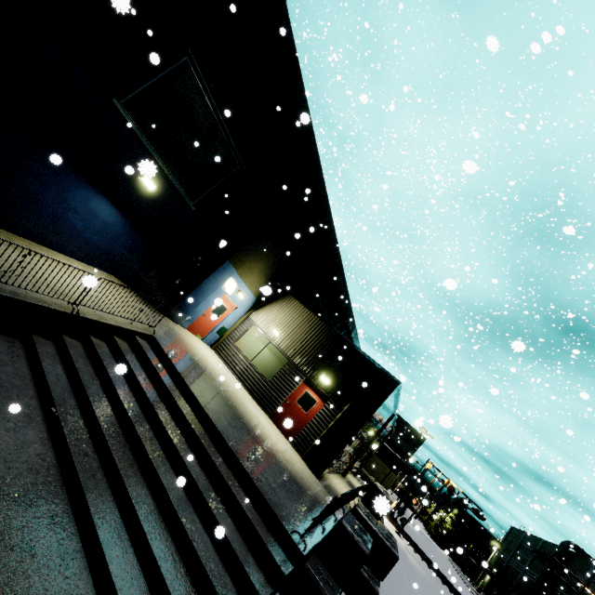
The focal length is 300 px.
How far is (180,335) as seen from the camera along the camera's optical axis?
39.3 ft

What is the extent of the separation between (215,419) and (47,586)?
3.97m

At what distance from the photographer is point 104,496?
457cm

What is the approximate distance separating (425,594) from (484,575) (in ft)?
208

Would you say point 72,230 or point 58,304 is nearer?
point 58,304

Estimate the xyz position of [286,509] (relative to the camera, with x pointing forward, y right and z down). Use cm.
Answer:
(641, -23, 456)

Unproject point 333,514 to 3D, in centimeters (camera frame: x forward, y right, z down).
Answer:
(870, 105, 634)

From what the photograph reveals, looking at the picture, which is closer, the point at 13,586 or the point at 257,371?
the point at 13,586

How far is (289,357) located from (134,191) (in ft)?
30.9

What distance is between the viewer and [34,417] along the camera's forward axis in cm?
502

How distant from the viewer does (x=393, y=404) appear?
17.0 metres

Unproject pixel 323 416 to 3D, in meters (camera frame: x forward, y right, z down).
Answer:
(12.80, 1.14, 5.10)

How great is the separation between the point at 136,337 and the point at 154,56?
6.74 metres

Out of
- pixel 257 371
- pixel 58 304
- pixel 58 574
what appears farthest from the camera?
pixel 257 371

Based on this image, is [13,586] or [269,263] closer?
[13,586]

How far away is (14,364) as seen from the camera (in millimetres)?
5602

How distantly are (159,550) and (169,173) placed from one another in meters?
9.94

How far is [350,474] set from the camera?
23.3 meters

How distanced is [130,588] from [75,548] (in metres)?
0.90

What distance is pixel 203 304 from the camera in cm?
1382

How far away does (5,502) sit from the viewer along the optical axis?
3650mm

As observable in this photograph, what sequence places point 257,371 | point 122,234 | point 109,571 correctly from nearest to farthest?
point 109,571 → point 122,234 → point 257,371

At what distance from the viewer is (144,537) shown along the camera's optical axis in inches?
169
